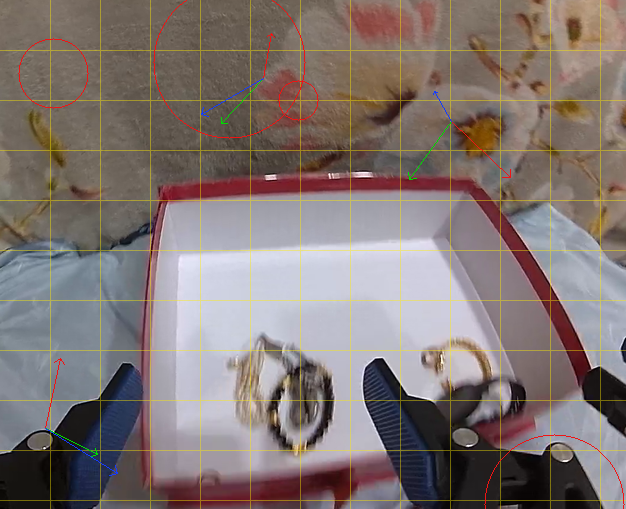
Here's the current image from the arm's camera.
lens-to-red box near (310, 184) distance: 334 mm.
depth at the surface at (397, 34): 287 mm.
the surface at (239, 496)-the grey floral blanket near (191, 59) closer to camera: The surface at (239, 496).
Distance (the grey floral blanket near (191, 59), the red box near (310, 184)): 157 mm.
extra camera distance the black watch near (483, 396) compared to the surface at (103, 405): 170 mm.
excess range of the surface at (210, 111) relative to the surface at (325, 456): 76 mm.
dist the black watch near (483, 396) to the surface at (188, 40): 372 mm.
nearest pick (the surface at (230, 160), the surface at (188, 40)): The surface at (188, 40).
